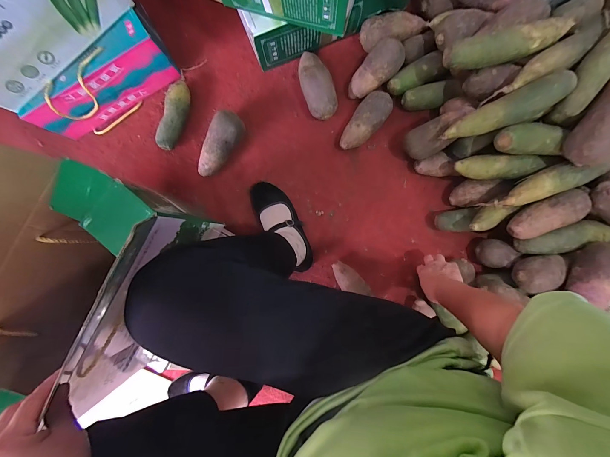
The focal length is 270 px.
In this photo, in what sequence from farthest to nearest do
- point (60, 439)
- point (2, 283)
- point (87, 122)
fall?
point (87, 122), point (2, 283), point (60, 439)

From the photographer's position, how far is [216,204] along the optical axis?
0.689m

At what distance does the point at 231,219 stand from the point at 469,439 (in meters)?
0.616

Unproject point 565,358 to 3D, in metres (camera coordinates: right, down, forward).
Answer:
(0.192, 0.096, 0.196)

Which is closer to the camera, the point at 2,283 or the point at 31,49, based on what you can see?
the point at 2,283

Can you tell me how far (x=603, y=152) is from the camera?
1.528 feet

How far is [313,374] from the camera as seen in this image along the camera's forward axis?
0.323 meters

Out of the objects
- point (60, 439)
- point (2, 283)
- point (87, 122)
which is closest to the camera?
point (60, 439)

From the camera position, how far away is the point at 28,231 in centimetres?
33.6

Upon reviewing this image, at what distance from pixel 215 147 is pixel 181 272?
43.4 cm

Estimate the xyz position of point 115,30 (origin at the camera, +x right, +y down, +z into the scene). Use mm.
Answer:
(-410, -428, 574)

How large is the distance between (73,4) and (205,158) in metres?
0.353

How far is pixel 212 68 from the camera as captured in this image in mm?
699

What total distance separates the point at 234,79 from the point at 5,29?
417mm

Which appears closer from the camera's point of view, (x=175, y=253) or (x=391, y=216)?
(x=175, y=253)

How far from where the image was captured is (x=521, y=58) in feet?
1.676

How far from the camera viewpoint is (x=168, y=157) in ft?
2.289

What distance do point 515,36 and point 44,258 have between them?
851 mm

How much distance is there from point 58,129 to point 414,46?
0.892m

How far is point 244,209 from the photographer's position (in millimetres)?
690

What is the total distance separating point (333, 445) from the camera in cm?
23.1

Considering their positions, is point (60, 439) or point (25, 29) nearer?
point (60, 439)

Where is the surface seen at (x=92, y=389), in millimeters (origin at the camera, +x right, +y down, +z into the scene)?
(-318, 241, 398)
